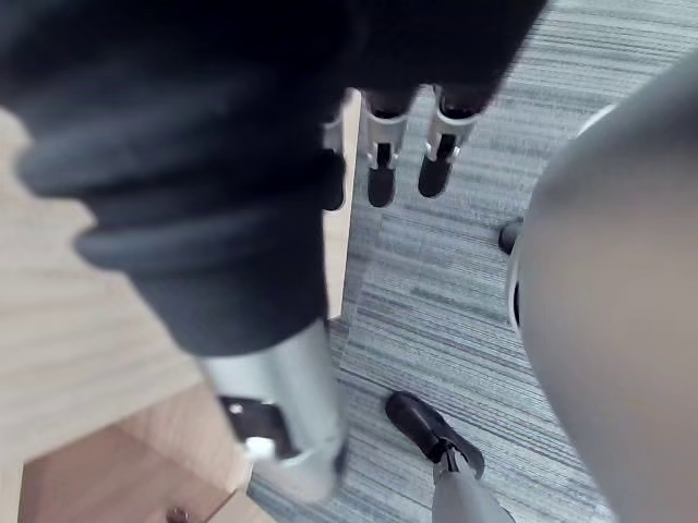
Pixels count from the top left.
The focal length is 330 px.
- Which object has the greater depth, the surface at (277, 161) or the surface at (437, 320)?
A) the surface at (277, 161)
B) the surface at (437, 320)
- B
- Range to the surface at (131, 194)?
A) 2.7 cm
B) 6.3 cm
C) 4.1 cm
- C
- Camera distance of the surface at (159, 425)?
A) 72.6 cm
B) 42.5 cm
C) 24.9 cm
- A
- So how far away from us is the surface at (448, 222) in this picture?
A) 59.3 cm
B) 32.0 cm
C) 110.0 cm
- A
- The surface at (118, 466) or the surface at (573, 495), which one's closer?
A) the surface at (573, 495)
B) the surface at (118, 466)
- A
